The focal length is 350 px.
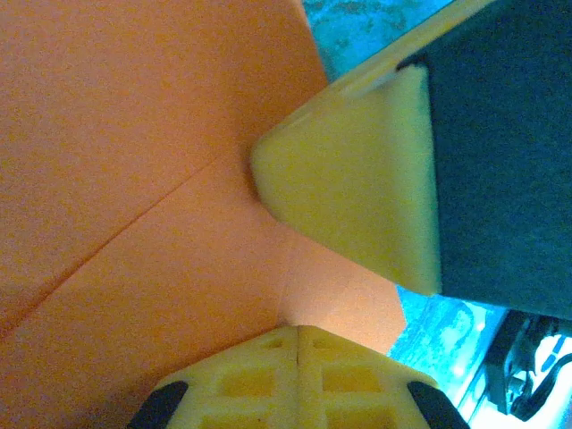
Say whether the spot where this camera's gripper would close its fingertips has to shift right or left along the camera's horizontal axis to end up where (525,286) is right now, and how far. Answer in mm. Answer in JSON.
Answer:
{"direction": "right", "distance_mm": 33}

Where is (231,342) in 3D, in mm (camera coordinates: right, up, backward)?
(-14, -30, -81)

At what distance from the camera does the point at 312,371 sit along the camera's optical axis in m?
0.07

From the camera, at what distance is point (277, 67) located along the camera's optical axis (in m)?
0.08

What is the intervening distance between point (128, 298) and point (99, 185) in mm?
21

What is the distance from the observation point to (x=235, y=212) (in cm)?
7.6

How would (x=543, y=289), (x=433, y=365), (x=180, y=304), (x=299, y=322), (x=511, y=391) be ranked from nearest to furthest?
(x=543, y=289) < (x=180, y=304) < (x=299, y=322) < (x=433, y=365) < (x=511, y=391)

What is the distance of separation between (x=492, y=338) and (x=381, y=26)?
20.4 centimetres

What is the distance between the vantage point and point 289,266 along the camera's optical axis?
3.50 inches

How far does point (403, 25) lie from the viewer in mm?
102

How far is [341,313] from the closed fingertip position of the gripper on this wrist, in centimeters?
2.1

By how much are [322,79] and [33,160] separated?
0.06 meters

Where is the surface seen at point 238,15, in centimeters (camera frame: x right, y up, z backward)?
(-1.0, 3.9, -6.8)

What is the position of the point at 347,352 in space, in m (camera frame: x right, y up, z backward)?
(0.012, -0.029, -0.074)

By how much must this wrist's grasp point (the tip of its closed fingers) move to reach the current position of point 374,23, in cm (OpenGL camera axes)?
(2.1, 8.7, -0.1)

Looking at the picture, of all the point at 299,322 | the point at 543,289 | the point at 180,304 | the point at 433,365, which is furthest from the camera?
the point at 433,365

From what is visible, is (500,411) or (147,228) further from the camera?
(500,411)

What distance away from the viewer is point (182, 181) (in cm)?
6.7

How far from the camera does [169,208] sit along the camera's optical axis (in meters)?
0.07

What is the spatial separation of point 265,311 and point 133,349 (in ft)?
0.10

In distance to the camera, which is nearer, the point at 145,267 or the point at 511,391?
the point at 145,267

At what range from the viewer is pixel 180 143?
0.213 feet

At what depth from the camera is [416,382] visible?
63 millimetres

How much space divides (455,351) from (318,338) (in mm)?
130

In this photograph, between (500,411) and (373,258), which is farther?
(500,411)

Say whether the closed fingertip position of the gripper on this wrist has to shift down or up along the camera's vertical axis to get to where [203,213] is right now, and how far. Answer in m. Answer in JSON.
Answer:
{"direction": "up", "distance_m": 0.035}

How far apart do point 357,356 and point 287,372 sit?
0.01m
